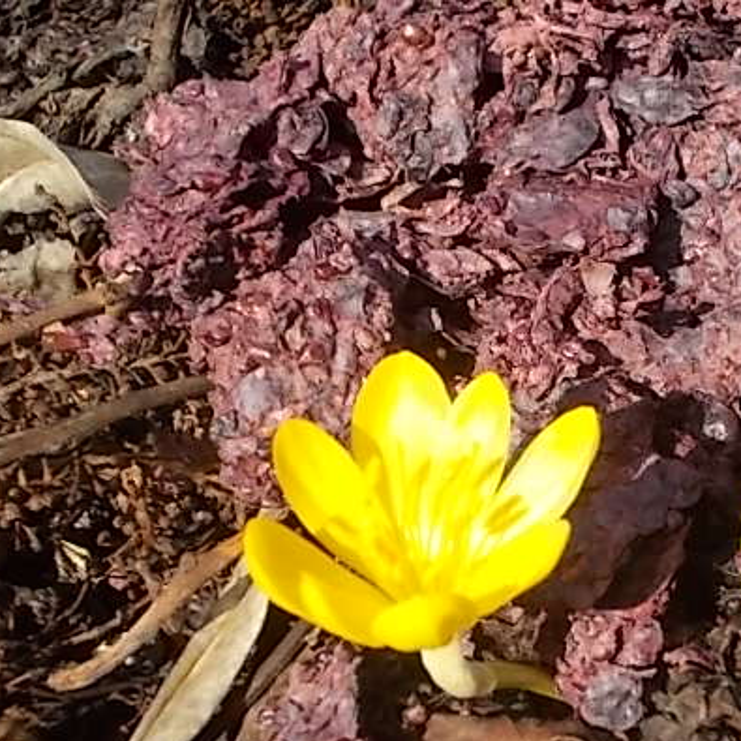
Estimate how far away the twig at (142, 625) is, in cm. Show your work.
Opposite edges: (60, 692), (238, 541)
Actual size ≈ 3.8 cm
Size in pixels = sqrt((238 - 60)^2 + (692 - 541)^2) = 233 px
Focal length ≈ 1730 px
Distance = focal length * actual size / size in pixels = 1730 * 3.8 / 233 = 28.2 cm
